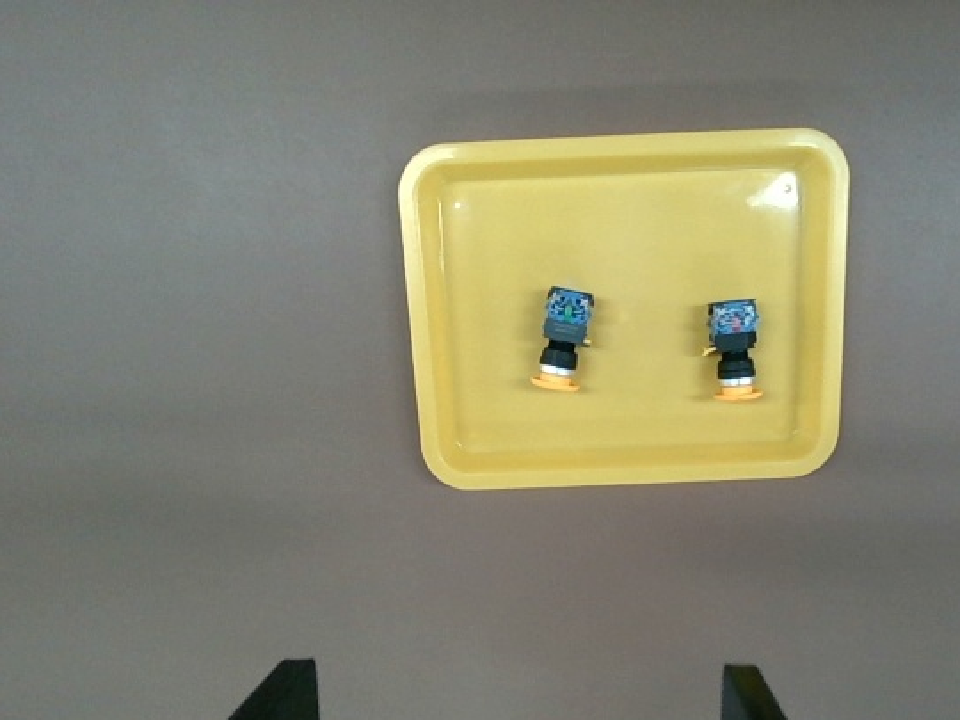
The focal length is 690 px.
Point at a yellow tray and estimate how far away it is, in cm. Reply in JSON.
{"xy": [664, 223], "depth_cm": 53.9}
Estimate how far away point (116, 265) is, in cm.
54.6
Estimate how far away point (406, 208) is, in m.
0.511
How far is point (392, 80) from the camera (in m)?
0.516
